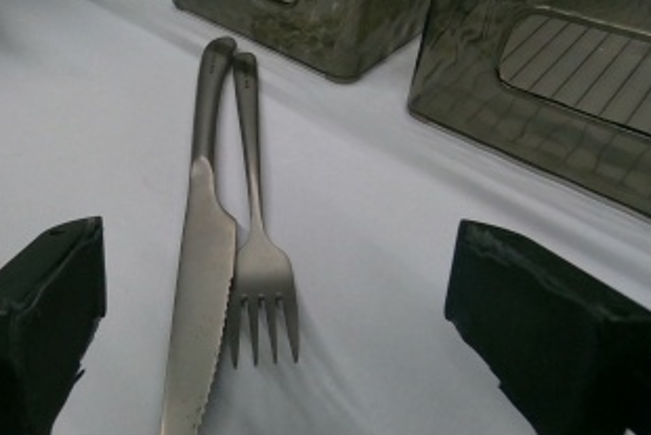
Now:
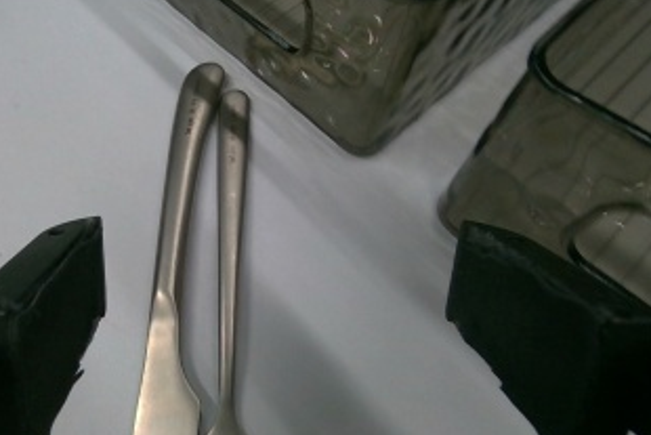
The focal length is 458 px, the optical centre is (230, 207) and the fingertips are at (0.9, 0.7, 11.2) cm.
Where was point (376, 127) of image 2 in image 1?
[354, 58]
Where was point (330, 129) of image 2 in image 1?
[320, 66]
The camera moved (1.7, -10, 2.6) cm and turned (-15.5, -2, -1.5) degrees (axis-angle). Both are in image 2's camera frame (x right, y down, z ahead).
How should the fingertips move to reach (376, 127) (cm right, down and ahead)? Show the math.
Same point in image 1: (354, 58)
Lens distortion: small
Without the rotation = (354, 58) rotated by (15.5, 2, 1.5) degrees = (396, -95)
Shift in y = -95 - 127 = -222 px
Pixels from centre = -95 - 207 = -302 px
Depth = (focal length * move down - pixels from centre * move ahead) / shift = (458 * (-10) - (-302) * 2.6) / (-222) = (-4580 - (-785.2)) / (-222) = -3794.8 / (-222) = 17.1 cm
Right of the camera = (x - centre x) * depth / focal length = (376 - 230) * 17.1 / 458 = 5.5 cm
Down from the camera = (y - centre y) * depth / focal length = (127 - 207) * 17.1 / 458 = -3.0 cm
Offset = (right, down, depth) - fingertips = (5.5, -3.0, 17.1) - (0.9, 0.7, 11.2) = (4.6, -3.7, 5.9) cm
Would the fingertips close on that exact spot? no
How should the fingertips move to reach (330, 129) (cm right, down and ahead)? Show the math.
Same point in image 1: (320, 66)
Lens distortion: small
Without the rotation = (320, 66) rotated by (15.5, 2, 1.5) degrees = (356, -85)
Shift in y = -85 - 129 = -214 px
Pixels from centre = -85 - 207 = -292 px
Depth = (focal length * move down - pixels from centre * move ahead) / shift = (458 * (-10) - (-292) * 2.6) / (-214) = (-4580 - (-759.2)) / (-214) = -3820.8 / (-214) = 17.9 cm
Right of the camera = (x - centre x) * depth / focal length = (330 - 230) * 17.9 / 458 = 3.9 cm
Down from the camera = (y - centre y) * depth / focal length = (129 - 207) * 17.9 / 458 = -3.0 cm
Offset = (right, down, depth) - fingertips = (3.9, -3.0, 17.9) - (0.9, 0.7, 11.2) = (3.0, -3.7, 6.7) cm
Would the fingertips close on that exact spot? no
